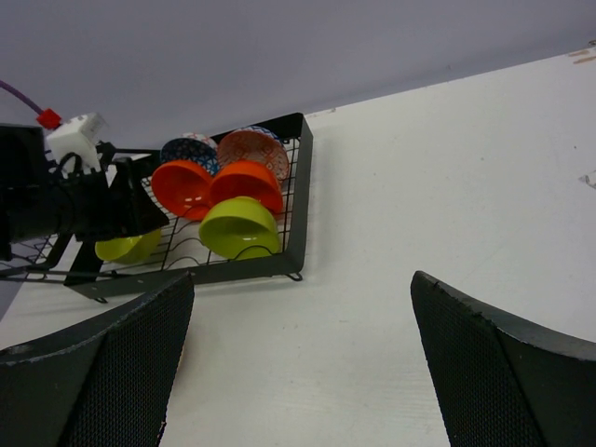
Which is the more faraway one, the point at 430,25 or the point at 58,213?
the point at 430,25
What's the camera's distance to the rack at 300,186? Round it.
54 cm
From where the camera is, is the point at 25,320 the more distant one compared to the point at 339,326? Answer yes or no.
yes
